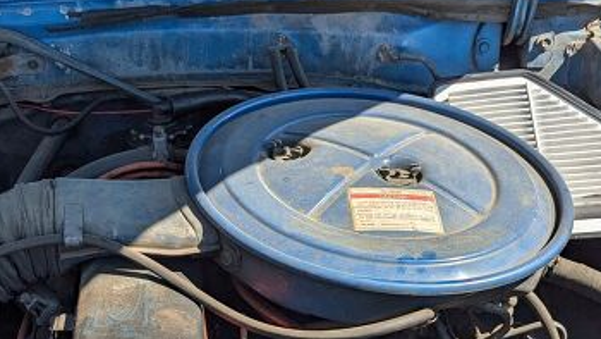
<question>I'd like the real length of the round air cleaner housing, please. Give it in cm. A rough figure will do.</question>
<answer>40</answer>
